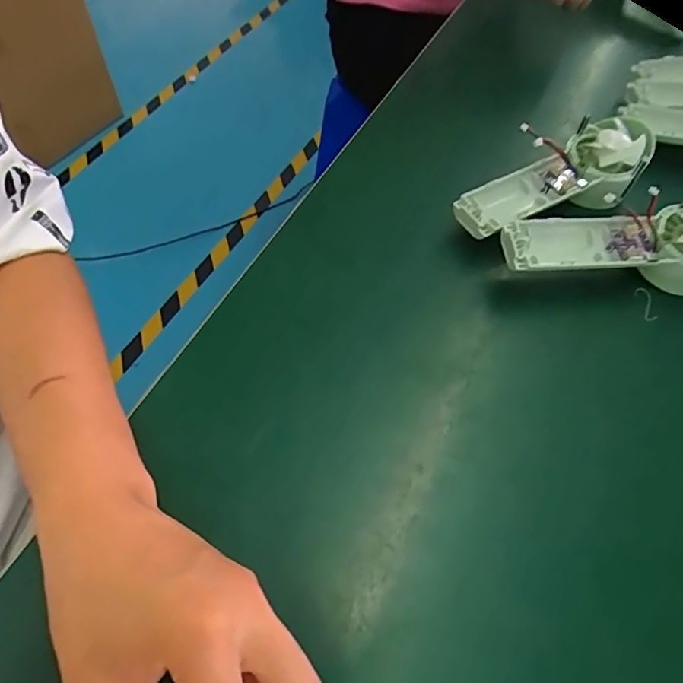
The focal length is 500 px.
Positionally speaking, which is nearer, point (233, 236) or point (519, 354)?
point (519, 354)

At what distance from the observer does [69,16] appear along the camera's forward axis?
1.450 metres

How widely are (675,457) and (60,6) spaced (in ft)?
5.979

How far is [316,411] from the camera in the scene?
0.335 metres

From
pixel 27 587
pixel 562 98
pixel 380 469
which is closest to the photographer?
pixel 380 469

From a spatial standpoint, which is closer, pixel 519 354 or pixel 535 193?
pixel 519 354

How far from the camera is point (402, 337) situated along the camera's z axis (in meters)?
0.355

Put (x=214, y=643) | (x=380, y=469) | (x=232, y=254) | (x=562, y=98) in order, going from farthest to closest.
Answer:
(x=232, y=254), (x=562, y=98), (x=380, y=469), (x=214, y=643)

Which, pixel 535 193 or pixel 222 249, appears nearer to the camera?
pixel 535 193

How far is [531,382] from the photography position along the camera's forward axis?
0.347 meters

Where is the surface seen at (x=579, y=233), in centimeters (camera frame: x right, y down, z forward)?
(17.3, -7.8, 36.6)

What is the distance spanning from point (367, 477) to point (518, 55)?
0.566 metres

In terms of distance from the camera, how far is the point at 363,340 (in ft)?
1.160

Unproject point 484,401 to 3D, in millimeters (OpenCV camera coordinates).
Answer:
(95, 40, 334)

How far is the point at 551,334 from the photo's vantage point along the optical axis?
14.74 inches

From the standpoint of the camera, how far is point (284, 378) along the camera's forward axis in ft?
1.142

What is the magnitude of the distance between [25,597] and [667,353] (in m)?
0.475

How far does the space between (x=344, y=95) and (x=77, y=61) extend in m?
0.994

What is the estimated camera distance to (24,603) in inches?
13.55

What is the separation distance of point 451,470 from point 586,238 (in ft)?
0.653

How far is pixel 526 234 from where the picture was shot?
35.4cm

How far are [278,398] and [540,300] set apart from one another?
21.8 cm

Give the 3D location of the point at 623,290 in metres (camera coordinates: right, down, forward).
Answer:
(0.212, -0.039, 0.380)
